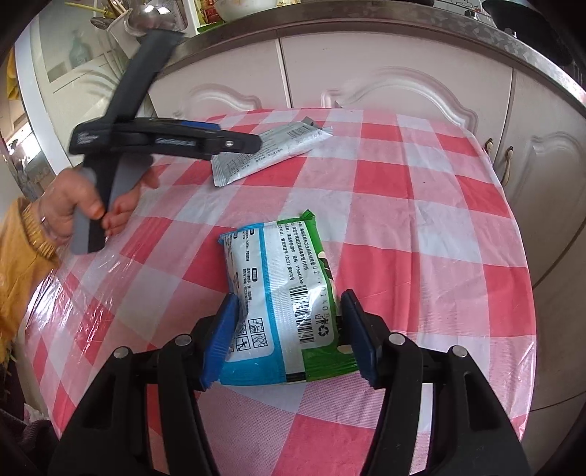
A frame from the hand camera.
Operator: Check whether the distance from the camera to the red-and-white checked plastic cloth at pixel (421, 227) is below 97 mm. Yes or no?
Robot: no
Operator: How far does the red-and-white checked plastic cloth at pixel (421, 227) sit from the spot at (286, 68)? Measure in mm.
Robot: 365 mm or so.
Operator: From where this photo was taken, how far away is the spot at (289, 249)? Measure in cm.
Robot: About 13.6 cm from the camera.
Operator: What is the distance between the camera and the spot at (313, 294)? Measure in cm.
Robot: 11.4 cm from the camera.
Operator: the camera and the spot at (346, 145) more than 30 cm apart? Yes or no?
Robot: no
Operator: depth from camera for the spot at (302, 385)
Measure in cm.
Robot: Close to 10.6 cm.
